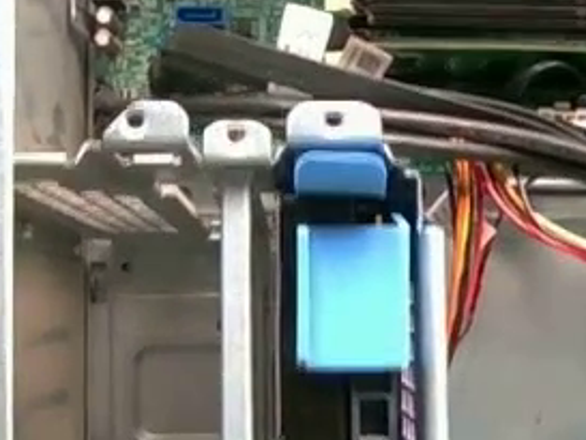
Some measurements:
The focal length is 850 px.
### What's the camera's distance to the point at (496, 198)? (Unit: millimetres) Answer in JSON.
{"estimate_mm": 239}

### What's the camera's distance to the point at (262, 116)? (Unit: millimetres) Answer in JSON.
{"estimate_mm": 232}

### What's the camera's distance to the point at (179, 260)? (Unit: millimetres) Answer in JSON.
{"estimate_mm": 310}

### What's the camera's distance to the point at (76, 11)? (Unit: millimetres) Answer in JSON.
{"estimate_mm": 289}

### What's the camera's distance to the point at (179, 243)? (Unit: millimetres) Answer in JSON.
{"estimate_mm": 309}

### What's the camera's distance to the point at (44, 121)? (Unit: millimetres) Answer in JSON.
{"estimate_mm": 251}

